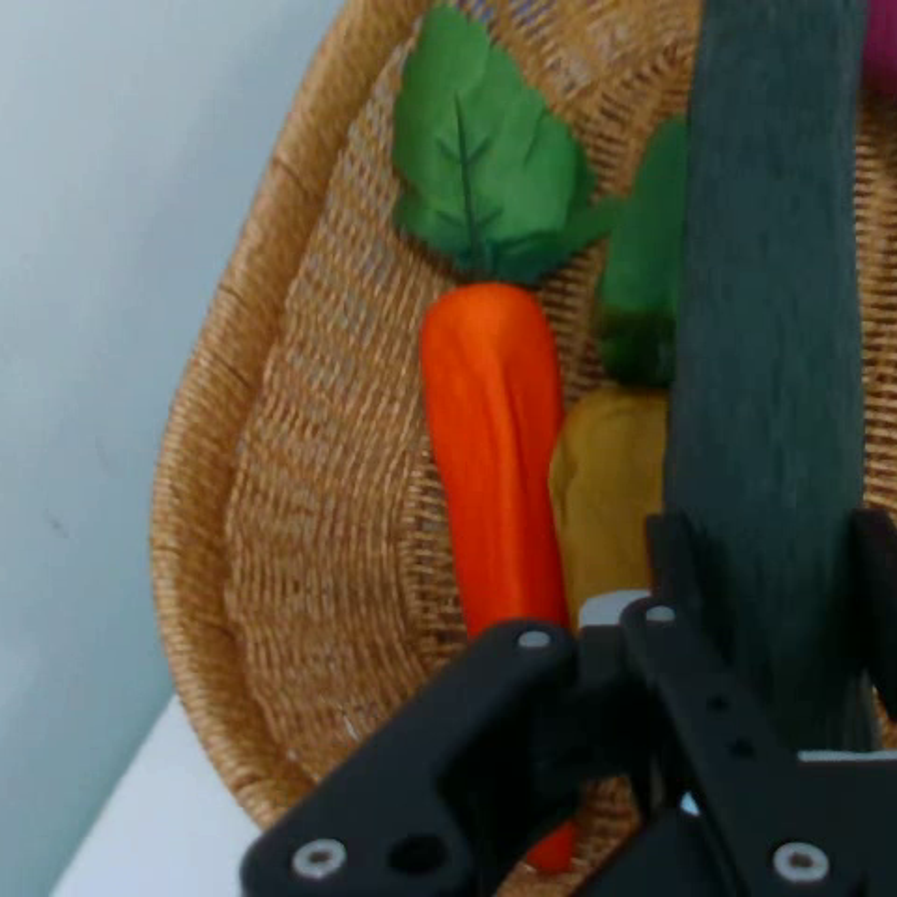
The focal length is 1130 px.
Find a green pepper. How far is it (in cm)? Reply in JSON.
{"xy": [643, 264], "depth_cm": 31.2}
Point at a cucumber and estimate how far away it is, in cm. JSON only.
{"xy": [768, 316], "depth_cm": 19.8}
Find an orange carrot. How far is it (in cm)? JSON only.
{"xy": [492, 451], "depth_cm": 32.1}
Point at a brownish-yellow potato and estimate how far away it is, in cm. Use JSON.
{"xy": [606, 496], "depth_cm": 29.7}
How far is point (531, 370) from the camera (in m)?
0.337
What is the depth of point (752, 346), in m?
0.198
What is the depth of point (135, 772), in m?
0.352
